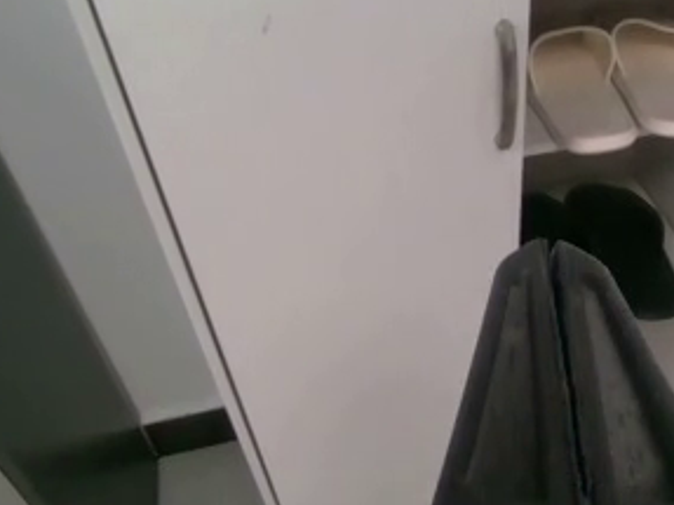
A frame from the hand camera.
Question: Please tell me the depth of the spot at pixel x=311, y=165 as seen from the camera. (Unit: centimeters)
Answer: 49.3

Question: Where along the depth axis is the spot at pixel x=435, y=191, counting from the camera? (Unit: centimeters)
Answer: 52.4

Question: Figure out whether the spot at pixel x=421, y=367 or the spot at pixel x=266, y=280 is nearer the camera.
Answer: spot at pixel x=266, y=280

